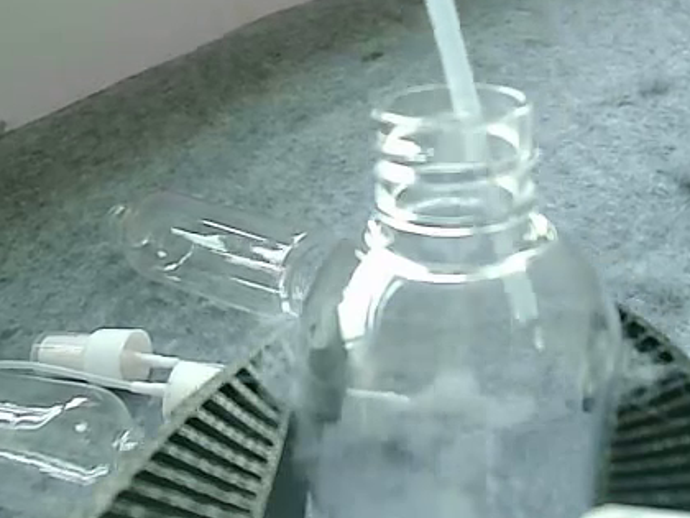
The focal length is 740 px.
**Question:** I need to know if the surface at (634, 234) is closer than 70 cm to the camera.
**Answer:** yes

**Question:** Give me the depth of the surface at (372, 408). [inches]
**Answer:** Estimated at 4.6 in.

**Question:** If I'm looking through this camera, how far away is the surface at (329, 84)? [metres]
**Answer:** The camera is 0.512 m from the surface at (329, 84).

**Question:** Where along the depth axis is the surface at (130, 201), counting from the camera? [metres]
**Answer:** Estimated at 0.414 m.

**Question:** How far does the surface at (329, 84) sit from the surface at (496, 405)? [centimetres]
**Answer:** 42.6 cm or so.

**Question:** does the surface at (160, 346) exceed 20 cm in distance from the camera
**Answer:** yes

